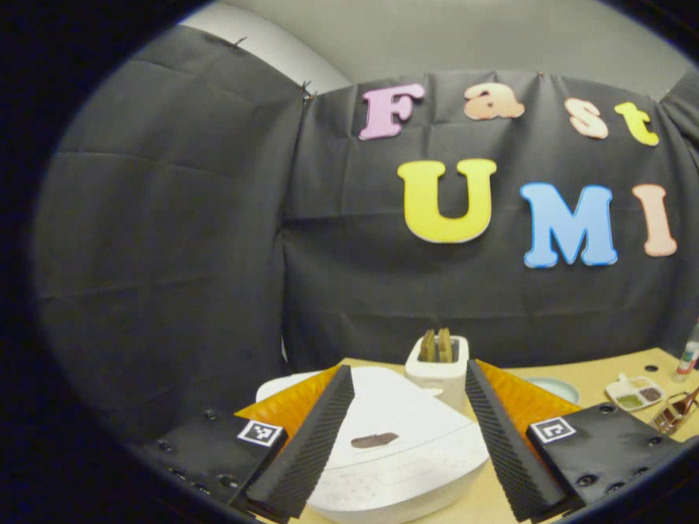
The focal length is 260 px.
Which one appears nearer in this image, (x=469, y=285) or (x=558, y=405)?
(x=558, y=405)

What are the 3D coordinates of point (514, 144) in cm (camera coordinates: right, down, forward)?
(52.6, -45.6, 62.4)

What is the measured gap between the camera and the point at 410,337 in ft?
2.62

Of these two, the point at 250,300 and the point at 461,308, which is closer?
the point at 461,308

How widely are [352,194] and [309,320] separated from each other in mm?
576

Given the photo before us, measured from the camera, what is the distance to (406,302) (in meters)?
0.80

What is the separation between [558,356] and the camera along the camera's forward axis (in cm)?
55.3

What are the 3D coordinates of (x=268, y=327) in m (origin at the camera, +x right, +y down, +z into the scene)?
(-0.345, 0.302, 0.984)

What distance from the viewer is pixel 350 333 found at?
0.90 meters

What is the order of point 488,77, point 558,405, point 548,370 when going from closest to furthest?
point 558,405, point 548,370, point 488,77

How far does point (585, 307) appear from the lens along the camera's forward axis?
0.51 m

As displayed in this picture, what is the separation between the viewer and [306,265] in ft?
3.24

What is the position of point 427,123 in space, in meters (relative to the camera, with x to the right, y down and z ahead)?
(0.259, -0.584, 0.766)

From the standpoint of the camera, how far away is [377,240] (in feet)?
2.77

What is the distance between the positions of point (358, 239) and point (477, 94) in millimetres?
789

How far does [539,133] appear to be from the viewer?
0.57 m

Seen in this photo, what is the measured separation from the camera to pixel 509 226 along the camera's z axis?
645 millimetres

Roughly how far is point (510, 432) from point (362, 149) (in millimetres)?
999

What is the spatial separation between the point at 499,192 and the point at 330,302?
0.73 meters

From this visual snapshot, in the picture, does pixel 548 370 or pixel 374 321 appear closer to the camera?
pixel 548 370

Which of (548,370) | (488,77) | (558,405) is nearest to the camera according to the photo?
(558,405)

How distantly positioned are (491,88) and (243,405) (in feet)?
5.60

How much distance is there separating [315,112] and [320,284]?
3.023ft
